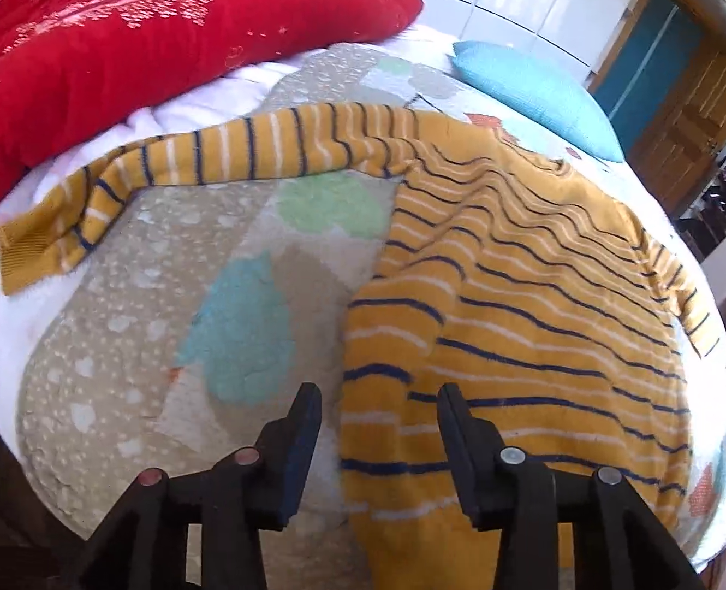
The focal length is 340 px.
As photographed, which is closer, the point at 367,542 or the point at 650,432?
the point at 367,542

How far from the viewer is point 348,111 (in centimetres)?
27.5

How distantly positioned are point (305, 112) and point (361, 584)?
314 millimetres

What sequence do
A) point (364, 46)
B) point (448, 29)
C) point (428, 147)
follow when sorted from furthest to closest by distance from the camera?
point (448, 29) → point (364, 46) → point (428, 147)

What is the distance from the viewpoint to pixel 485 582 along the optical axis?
4.08 inches

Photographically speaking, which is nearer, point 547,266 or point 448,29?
point 547,266

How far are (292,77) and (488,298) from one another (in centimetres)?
37.4

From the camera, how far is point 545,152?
0.464 metres

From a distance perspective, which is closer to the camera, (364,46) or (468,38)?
(364,46)

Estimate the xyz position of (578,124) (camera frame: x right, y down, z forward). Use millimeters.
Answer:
(432, -353, 515)

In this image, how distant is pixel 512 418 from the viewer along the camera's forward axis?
0.158 meters

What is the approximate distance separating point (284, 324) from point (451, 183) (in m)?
0.222

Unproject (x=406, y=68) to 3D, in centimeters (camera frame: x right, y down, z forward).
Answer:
(7.4, -40.8, 50.2)

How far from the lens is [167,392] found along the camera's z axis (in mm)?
136

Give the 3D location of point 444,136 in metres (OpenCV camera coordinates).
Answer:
(0.096, -0.192, 0.367)

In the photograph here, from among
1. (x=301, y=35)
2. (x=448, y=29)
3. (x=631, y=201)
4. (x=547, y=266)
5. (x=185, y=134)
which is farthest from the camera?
(x=448, y=29)

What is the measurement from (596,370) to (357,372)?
187 millimetres

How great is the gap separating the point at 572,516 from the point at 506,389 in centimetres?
12.1

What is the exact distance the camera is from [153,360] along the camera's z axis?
0.143 metres

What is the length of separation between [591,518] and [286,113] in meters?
0.293

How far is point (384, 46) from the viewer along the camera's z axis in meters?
0.688

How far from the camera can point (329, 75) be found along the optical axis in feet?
1.360

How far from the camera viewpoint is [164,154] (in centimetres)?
19.1
